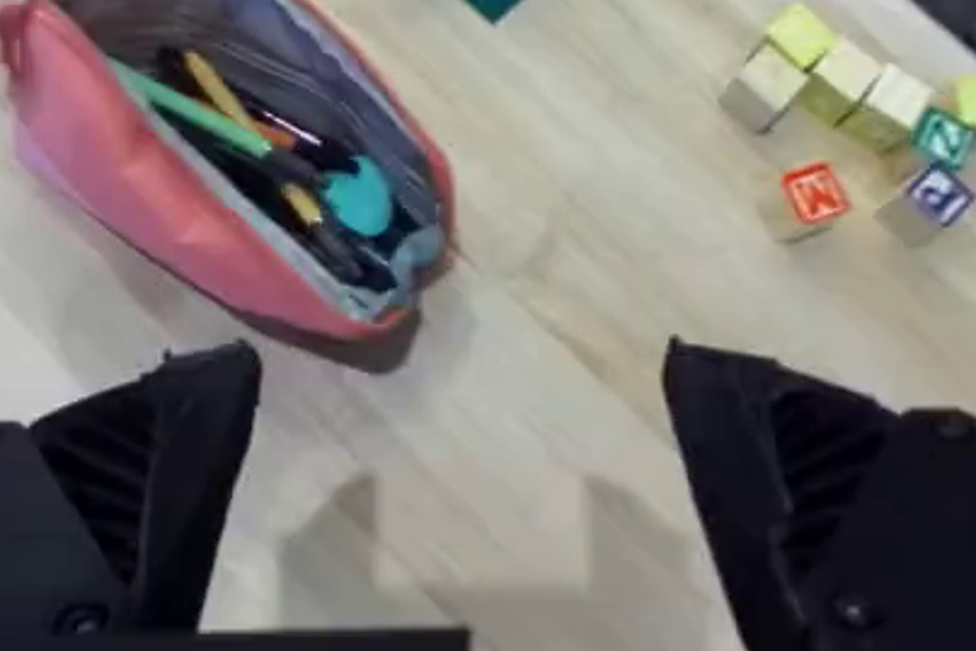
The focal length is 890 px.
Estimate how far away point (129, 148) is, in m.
0.380
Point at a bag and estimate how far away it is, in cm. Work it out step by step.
Pixel: (151, 177)
Endpoints: (142, 252), (316, 9)
Size in pixels = sqrt((316 - 142)^2 + (252 - 9)^2) = 299 px
Real size: about 13.4 cm
Distance = focal length * real size / size in pixels = 890 * 13.4 / 299 = 39.9 cm
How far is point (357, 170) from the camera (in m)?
0.446
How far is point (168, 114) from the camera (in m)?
0.424
